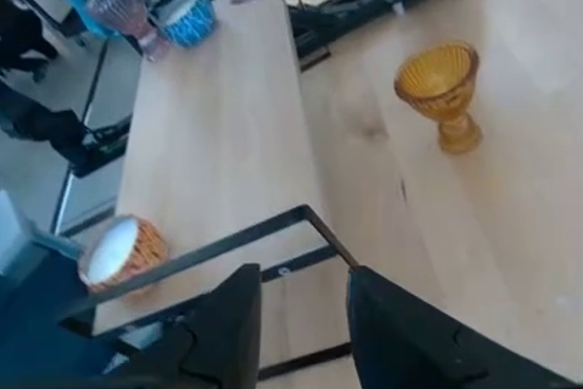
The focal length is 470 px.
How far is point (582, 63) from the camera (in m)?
0.419
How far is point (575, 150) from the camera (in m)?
0.380
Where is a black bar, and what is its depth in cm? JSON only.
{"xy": [335, 352], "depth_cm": 39.8}
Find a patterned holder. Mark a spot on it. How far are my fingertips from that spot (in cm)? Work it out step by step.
Where the fingertips would meet: pixel (309, 285), depth ≈ 10.9 cm
Patterned holder: pixel (128, 251), depth ≈ 32.1 cm
Forward = object depth − fingertip depth = 32.1 − 10.9 = 21.2 cm
Right of the fingertips ≈ -10.4 cm
Down from the fingertips ≈ 1.3 cm
Total distance = √(forward² + right² + down²) = √(21.2² + (-10.4)² + 1.3²) = 23.6 cm
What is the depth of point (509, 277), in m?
0.354
